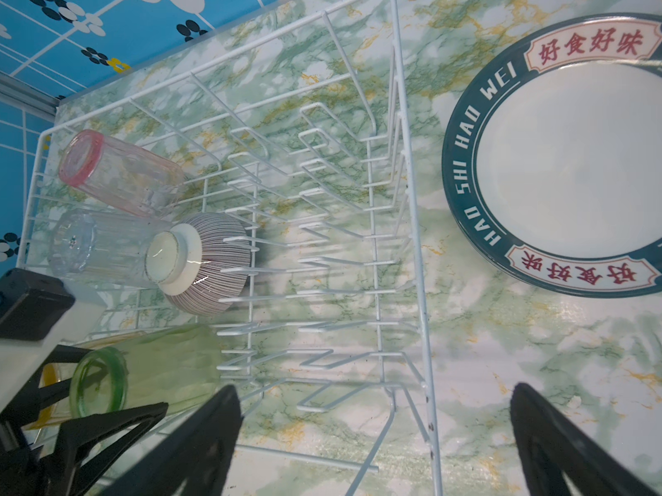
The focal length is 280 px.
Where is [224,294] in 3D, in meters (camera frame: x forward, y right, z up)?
(0.316, -0.109, -0.045)

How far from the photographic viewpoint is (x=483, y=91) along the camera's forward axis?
8.47 inches

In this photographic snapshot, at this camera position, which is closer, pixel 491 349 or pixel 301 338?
pixel 491 349

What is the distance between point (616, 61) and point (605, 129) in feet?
0.158

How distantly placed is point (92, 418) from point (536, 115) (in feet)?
1.329

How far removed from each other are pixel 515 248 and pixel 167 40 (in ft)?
2.157

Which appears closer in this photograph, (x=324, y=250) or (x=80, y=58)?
(x=324, y=250)

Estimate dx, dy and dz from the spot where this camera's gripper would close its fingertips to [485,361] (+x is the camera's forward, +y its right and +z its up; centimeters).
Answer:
(12.9, 11.9, -4.4)

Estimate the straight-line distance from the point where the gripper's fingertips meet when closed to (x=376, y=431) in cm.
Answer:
20.4

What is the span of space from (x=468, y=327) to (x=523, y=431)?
174mm

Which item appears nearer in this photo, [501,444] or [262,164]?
[501,444]

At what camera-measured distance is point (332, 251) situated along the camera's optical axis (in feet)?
1.021

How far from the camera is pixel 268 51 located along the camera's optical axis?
0.409 meters

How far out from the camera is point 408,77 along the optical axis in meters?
0.297

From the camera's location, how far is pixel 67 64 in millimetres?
623

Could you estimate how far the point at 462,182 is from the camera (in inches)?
8.45

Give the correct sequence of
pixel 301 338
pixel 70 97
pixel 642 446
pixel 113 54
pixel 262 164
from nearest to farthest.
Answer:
pixel 642 446 → pixel 301 338 → pixel 262 164 → pixel 113 54 → pixel 70 97

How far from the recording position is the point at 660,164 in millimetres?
160

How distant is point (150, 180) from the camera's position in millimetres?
379

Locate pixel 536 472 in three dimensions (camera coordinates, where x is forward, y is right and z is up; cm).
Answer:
(7.0, 5.6, -5.8)

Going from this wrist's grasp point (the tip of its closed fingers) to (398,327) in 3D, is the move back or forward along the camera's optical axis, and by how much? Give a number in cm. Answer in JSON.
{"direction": "forward", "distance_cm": 16.9}

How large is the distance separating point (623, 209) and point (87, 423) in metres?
0.410

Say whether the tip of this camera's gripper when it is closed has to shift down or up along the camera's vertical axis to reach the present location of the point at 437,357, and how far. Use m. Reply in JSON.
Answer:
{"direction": "down", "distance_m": 0.045}

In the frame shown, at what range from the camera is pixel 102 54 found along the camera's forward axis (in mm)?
591

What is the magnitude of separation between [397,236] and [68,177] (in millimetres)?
365

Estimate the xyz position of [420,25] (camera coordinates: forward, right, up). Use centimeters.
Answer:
(29.9, 10.3, 24.0)

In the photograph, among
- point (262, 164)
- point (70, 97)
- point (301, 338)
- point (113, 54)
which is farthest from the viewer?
point (70, 97)
